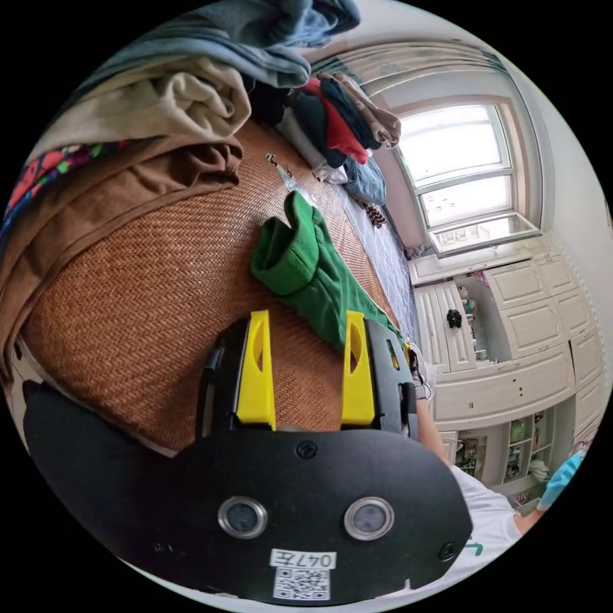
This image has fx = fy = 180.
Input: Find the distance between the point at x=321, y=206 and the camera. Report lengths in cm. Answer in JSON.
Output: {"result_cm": 67.1}
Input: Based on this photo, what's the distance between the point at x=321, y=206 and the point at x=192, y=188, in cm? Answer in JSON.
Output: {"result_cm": 56.3}
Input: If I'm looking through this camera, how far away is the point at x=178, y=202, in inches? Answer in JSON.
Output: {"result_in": 8.3}
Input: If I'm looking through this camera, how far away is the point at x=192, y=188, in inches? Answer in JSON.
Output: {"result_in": 8.7}
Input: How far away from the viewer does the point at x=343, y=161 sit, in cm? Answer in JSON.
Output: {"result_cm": 65.1}
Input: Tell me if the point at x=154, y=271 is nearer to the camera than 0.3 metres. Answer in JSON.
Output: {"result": true}
